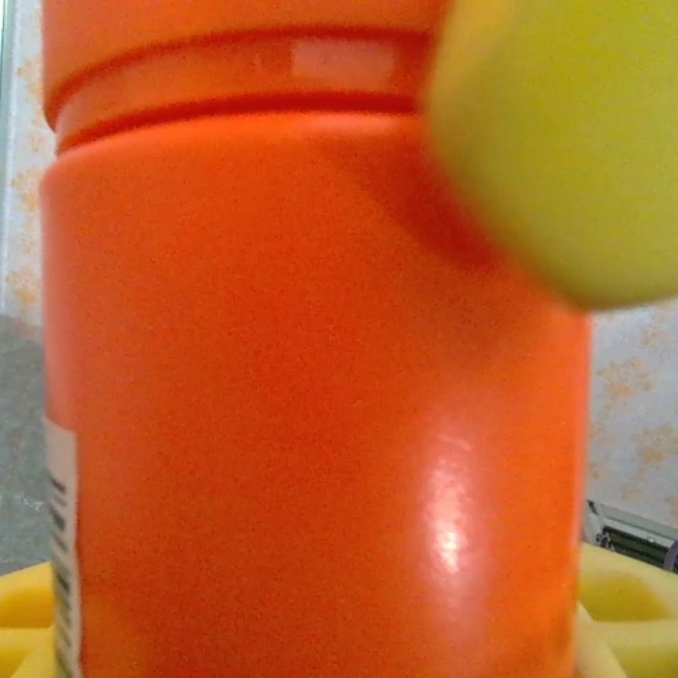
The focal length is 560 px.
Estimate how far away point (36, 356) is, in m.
0.624
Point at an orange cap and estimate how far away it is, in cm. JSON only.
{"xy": [93, 36], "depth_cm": 4.8}
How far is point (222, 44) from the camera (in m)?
0.045
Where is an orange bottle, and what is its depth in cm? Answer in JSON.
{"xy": [315, 396], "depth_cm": 4.5}
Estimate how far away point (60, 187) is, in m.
0.052
